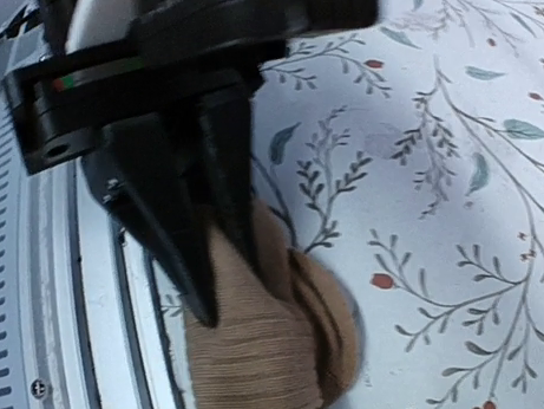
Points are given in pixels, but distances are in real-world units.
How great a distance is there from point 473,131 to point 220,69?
14.0 centimetres

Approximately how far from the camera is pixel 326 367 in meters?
0.154

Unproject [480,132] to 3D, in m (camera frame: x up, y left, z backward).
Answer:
(0.039, -0.112, -0.194)

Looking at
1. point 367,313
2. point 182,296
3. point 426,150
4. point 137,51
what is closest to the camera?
point 137,51

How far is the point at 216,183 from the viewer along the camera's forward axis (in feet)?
0.444

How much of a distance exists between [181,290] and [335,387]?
0.073m

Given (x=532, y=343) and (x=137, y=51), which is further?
(x=532, y=343)

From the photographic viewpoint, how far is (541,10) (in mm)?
232

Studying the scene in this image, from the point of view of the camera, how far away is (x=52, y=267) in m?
0.205

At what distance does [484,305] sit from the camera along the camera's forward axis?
155mm

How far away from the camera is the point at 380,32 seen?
24.2cm

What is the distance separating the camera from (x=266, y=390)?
0.389ft

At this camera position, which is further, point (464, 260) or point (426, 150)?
point (426, 150)

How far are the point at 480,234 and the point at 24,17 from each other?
1.631 feet

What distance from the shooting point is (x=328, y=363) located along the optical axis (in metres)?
0.154

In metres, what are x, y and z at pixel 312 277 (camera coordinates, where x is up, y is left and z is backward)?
(-0.030, -0.017, -0.166)

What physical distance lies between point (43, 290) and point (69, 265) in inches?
0.86

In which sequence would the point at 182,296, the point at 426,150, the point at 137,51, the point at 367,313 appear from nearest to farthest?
the point at 137,51
the point at 182,296
the point at 367,313
the point at 426,150

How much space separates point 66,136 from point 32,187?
0.166 m

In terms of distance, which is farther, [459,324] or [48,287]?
[48,287]

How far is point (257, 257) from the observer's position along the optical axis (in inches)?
5.70

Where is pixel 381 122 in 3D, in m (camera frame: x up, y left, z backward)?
(0.044, -0.059, -0.208)

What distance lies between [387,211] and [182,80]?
0.365 ft
